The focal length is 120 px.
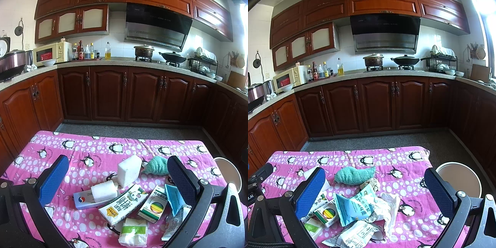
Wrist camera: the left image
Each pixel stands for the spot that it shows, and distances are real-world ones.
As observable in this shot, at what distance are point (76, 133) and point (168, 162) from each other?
4.451ft

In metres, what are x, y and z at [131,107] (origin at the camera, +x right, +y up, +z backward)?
(0.088, 0.192, -1.365)

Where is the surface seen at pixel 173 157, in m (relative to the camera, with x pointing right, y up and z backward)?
(0.047, -0.031, -0.100)

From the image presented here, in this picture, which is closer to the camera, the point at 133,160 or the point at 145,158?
the point at 133,160

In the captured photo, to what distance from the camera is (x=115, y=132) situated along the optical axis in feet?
4.557

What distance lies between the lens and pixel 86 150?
41.4 centimetres

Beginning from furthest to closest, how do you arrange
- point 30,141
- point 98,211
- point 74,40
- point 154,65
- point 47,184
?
1. point 74,40
2. point 154,65
3. point 30,141
4. point 98,211
5. point 47,184

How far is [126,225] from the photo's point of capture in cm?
18.9

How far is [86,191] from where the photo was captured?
262 mm

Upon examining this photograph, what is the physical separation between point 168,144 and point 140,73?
917mm

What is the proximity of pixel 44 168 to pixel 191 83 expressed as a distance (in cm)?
154.6

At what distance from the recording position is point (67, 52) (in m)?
1.213

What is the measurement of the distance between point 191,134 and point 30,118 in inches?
73.99

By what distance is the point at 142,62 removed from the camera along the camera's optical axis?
107.9 centimetres

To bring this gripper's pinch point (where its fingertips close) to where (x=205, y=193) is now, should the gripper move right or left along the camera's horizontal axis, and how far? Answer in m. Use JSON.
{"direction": "right", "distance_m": 0.062}

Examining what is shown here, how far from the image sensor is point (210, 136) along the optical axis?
133.8 cm

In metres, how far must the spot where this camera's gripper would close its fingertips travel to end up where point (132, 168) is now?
0.161

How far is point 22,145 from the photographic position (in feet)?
2.095

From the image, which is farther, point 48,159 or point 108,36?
point 108,36

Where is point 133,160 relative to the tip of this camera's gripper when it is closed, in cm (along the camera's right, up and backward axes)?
(3.1, -5.5, -15.4)

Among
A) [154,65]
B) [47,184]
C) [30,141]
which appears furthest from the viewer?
[154,65]

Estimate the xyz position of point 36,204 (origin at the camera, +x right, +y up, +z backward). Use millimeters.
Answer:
(-49, -46, -40)

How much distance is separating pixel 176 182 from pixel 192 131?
1.723 m

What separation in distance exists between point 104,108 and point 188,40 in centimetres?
172.3

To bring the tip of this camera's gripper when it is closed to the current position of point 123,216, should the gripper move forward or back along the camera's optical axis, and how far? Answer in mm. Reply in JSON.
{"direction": "forward", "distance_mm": 71}

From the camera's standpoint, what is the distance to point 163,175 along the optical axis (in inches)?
13.52
